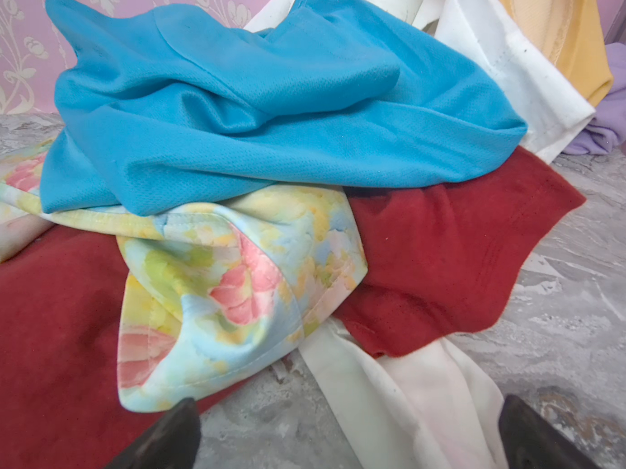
Please say if the lavender cloth at <620, 110> is on the left or right of the tool.
right
Is the floral cloth at <291, 247> on the left or right of the gripper as seen in the photo?
left
Does the end effector need a leftward or rightward shift to align with the plain mustard-yellow soft cloth at <550, 4>?
right
From what the wrist cam shows, up or down to be dead-on the lavender cloth at <620, 110>?
up
Forward distance along the tool axis, fingertips to the plain mustard-yellow soft cloth at <550, 4>?
17 cm
How far forward of the tool tip is the floral cloth at <291, 247>, along the tool axis?
5 cm
